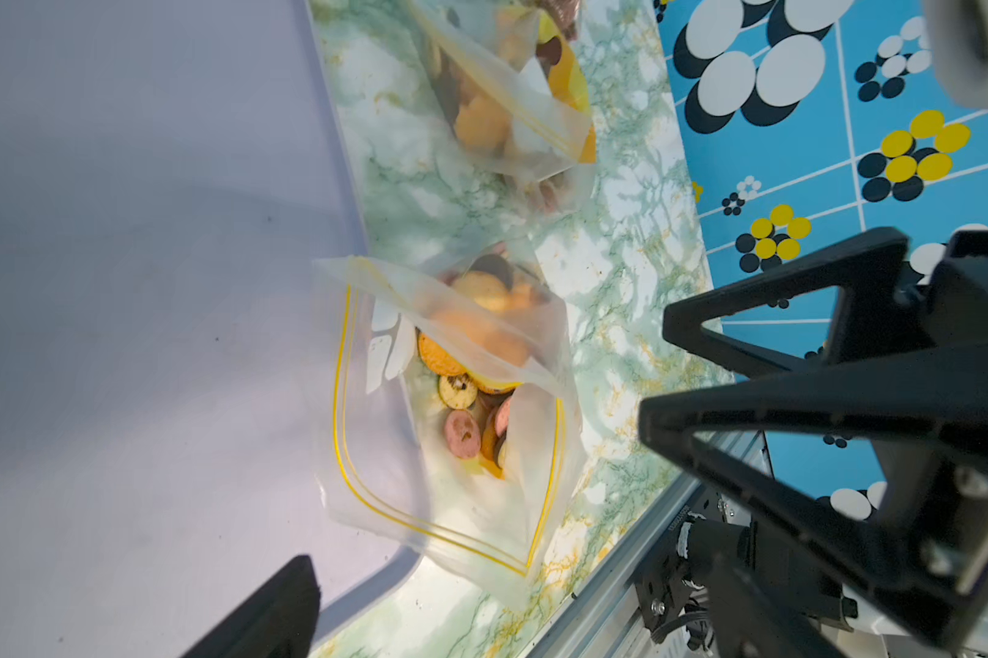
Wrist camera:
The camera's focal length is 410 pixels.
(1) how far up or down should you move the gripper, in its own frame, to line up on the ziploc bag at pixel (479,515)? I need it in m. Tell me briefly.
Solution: It's 0.139m down.
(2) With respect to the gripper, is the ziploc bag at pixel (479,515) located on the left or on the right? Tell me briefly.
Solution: The answer is left.
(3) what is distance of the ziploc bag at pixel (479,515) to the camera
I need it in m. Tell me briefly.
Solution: I'd say 0.284m.
